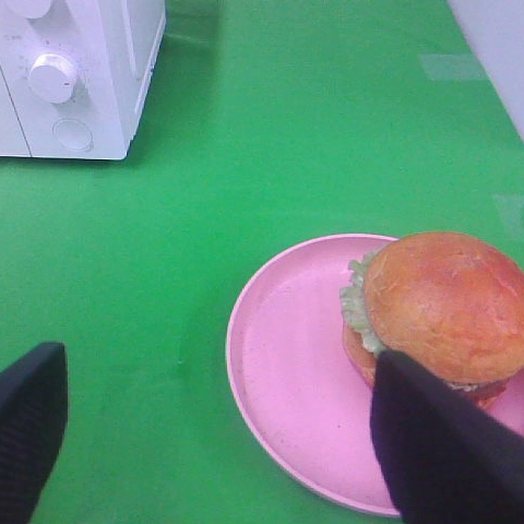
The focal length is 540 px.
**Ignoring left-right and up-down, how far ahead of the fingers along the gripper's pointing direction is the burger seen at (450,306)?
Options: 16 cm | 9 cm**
16 cm

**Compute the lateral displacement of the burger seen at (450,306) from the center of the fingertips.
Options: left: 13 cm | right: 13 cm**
right: 13 cm

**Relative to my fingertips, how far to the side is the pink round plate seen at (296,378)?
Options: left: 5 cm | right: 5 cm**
right: 5 cm

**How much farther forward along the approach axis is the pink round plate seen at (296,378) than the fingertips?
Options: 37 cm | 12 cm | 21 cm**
21 cm

